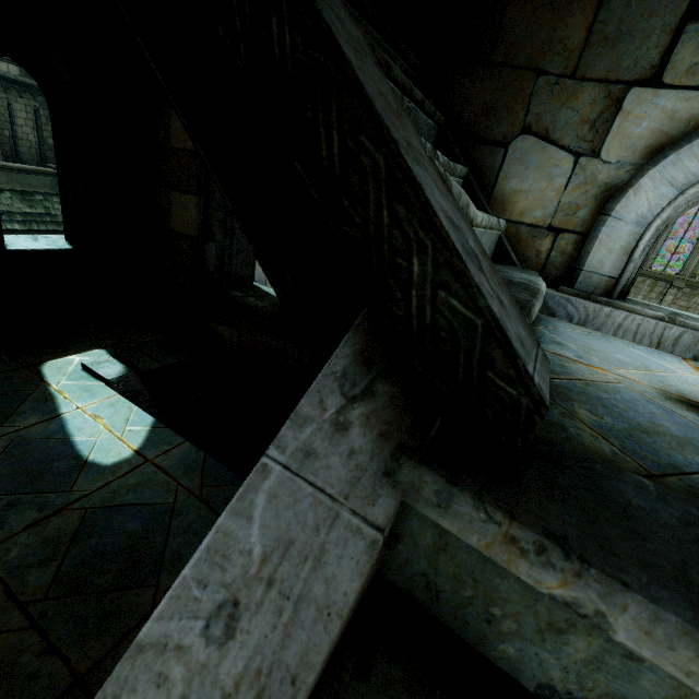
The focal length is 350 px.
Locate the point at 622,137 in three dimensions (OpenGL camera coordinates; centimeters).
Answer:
(171, 133, -219)

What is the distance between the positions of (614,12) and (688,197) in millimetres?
1176

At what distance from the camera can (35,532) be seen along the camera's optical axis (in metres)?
2.03

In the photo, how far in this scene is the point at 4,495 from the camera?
7.18 ft

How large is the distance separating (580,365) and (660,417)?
378 mm

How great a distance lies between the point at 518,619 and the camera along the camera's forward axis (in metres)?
0.58

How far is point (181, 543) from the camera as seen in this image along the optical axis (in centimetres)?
215

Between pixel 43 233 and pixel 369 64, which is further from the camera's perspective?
pixel 43 233

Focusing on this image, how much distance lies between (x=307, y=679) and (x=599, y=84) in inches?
124

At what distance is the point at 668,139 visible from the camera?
2092 mm

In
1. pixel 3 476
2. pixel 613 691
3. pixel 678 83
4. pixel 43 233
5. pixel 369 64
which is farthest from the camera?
pixel 43 233

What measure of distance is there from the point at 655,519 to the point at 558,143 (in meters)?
2.55

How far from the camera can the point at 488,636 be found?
24.3 inches

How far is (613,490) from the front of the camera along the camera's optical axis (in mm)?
675

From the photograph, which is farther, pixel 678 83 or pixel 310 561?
pixel 678 83

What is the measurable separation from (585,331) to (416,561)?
2060 millimetres

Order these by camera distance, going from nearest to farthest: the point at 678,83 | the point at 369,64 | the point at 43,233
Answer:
the point at 369,64, the point at 678,83, the point at 43,233

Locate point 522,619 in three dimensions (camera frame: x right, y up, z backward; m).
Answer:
(0.28, -0.44, -0.57)

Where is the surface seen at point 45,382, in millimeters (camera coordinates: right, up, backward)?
(-2803, -307, -3221)

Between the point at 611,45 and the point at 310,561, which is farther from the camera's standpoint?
the point at 611,45

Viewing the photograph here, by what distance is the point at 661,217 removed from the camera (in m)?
2.14

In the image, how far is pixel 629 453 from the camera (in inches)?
36.1

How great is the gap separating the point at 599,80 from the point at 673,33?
360 millimetres
